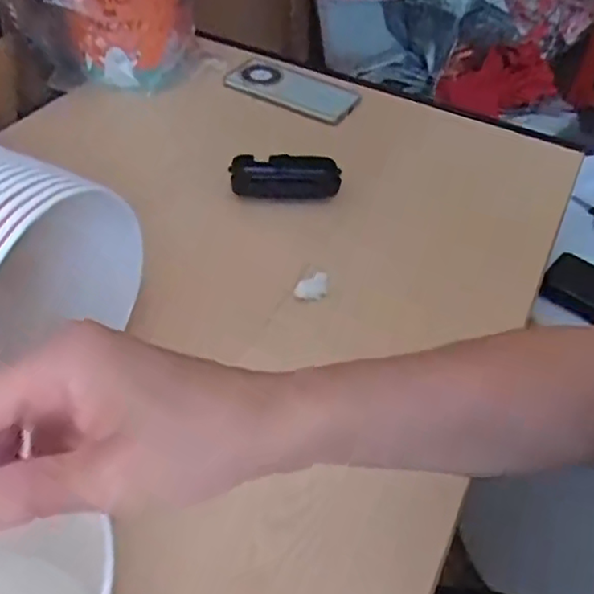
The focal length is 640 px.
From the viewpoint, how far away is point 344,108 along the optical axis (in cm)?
77.7

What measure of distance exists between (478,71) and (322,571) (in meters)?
1.193

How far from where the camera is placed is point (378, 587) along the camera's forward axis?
0.396 metres

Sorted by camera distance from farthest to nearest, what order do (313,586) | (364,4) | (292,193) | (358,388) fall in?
(364,4) > (292,193) > (313,586) > (358,388)

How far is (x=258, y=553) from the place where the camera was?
1.284ft

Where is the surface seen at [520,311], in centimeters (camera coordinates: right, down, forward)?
(28.5, 1.8, 81.5)

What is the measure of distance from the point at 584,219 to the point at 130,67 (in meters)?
0.625

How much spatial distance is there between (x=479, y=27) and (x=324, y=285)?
99.5 cm

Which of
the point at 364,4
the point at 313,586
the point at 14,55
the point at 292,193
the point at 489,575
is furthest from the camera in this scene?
the point at 364,4

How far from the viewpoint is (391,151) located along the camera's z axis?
0.754 meters

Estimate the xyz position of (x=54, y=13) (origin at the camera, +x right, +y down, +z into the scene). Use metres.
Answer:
(-0.271, -0.317, 0.706)

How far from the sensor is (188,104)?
76.8 cm

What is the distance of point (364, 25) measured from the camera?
52.30 inches

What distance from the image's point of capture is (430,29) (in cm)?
128.4

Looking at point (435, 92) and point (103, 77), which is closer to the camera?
point (103, 77)

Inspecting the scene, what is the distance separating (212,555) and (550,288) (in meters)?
0.510

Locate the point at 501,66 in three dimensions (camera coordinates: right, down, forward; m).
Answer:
(0.422, -0.477, 1.314)

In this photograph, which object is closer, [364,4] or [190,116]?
[190,116]

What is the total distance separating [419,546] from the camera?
1.314ft

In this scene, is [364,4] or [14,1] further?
[364,4]

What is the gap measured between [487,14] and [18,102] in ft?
3.070

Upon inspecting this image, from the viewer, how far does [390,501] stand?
0.403 metres

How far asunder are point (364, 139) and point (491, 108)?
32.79 inches
